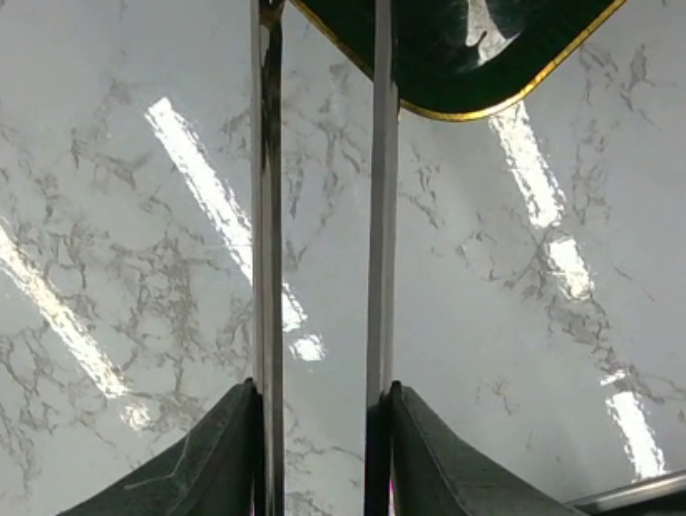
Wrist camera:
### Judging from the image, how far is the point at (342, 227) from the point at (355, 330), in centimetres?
~4.5 centimetres

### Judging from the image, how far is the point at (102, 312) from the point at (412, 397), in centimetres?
~18.0 centimetres

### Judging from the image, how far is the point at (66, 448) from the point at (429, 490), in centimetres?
~26.8 centimetres

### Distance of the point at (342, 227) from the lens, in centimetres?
24.7 centimetres or so.

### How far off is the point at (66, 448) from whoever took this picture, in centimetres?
The camera is 30.5 centimetres from the point at (66, 448).

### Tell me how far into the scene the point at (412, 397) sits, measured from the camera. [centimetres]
It's roughly 13.3 centimetres from the lens.

